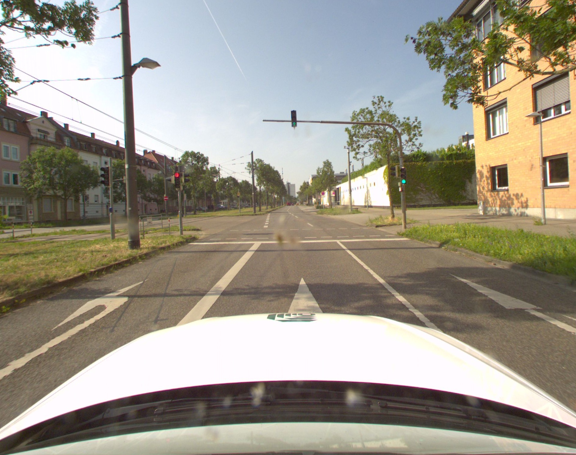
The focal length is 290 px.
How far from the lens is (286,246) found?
34.3ft

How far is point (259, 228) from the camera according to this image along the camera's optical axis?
727 inches

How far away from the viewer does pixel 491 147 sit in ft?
59.9

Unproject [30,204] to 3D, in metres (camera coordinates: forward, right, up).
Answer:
(34.15, -29.94, 2.68)

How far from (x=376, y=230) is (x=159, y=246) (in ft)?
34.4

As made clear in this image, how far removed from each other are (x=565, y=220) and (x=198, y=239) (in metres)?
16.3

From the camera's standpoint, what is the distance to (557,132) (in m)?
13.6

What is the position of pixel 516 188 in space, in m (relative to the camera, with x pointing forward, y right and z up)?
(16.50, 12.91, 2.21)

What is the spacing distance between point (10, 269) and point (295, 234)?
10329 millimetres

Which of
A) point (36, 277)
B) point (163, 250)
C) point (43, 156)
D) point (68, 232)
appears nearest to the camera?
point (36, 277)

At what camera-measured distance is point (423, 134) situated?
1590 cm

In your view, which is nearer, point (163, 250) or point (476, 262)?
point (476, 262)

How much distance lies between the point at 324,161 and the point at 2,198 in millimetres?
45146

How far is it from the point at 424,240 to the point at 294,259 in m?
5.39

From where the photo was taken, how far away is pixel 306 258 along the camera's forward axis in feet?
27.0

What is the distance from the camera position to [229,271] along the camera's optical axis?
22.2 feet

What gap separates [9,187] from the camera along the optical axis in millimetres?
38407

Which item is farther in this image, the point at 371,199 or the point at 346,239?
the point at 371,199

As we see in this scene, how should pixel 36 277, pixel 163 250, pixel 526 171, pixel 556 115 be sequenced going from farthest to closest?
pixel 526 171 → pixel 556 115 → pixel 163 250 → pixel 36 277

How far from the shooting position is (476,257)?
7680mm

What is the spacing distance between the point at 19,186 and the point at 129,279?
4796 cm

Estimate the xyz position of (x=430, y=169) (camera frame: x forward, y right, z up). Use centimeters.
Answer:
(3714, 1816, 731)

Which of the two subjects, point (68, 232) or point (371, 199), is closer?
point (68, 232)
